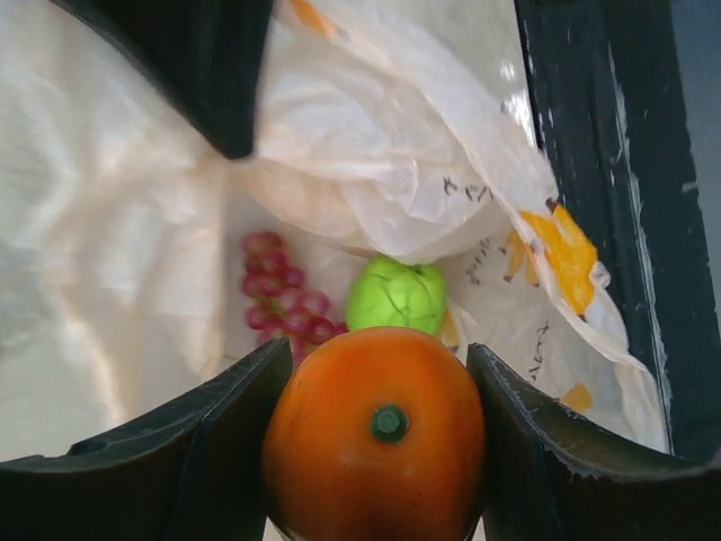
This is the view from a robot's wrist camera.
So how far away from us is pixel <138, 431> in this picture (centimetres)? 8.3 centimetres
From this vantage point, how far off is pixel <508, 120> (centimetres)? 22.2 centimetres
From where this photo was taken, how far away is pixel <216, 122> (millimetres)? 199 millimetres
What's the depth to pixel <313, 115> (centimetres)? 22.7 centimetres
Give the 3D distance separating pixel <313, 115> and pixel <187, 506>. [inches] 7.3 inches
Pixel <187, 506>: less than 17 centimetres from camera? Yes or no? yes
